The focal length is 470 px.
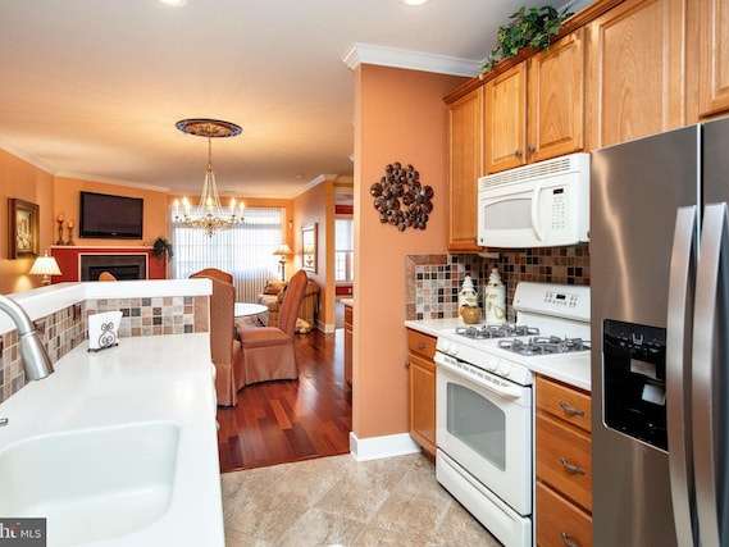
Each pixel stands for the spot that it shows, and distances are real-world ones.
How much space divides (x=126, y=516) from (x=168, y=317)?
4.27 feet

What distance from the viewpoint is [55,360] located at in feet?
5.74

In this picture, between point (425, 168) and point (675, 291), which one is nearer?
point (675, 291)

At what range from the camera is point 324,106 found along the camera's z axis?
4.00 m

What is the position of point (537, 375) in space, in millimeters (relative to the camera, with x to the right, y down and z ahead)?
(677, 401, 1848)

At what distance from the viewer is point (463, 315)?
2.87 m

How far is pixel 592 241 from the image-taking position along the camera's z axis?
1472mm

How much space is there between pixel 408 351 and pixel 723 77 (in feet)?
6.79

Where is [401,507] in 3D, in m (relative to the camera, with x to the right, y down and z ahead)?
(0.19, 1.17, 2.37)

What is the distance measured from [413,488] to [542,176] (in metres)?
1.75

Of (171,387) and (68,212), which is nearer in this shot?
(171,387)

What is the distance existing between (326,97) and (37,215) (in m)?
4.84

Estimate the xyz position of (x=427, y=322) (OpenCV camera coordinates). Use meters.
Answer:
(0.39, 0.30, 2.94)

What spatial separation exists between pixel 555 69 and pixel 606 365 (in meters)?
1.39

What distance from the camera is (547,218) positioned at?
2106 mm

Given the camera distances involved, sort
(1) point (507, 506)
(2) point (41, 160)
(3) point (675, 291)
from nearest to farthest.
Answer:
(3) point (675, 291) → (1) point (507, 506) → (2) point (41, 160)

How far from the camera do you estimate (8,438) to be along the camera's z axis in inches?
41.3

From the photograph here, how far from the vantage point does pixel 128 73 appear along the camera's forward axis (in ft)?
10.7

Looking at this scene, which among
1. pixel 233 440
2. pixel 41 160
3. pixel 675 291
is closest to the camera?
pixel 675 291

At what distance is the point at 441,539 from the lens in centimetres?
211

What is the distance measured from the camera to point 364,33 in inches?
105

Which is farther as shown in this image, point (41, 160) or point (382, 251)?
point (41, 160)

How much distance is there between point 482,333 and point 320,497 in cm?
120
